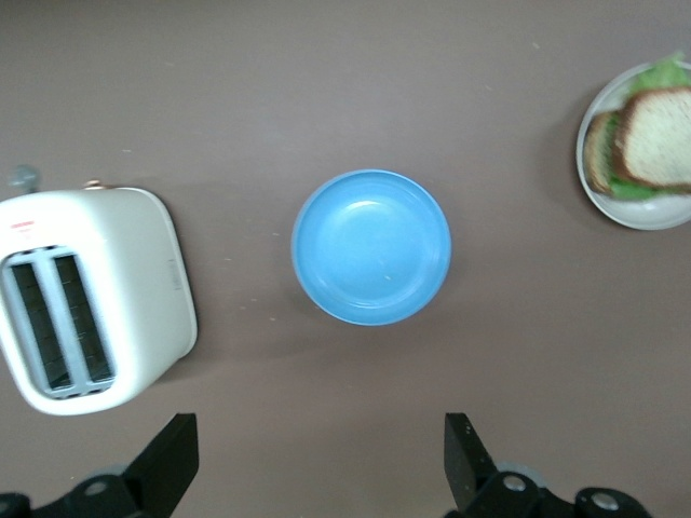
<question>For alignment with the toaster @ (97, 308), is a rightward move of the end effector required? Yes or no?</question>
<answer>No</answer>
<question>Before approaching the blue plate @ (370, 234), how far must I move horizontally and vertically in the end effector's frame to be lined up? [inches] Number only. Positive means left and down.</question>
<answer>[-1.5, -2.6]</answer>
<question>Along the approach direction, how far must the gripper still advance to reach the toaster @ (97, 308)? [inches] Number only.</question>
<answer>9.1</answer>
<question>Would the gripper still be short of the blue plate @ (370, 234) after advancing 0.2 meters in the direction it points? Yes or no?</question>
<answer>Yes</answer>
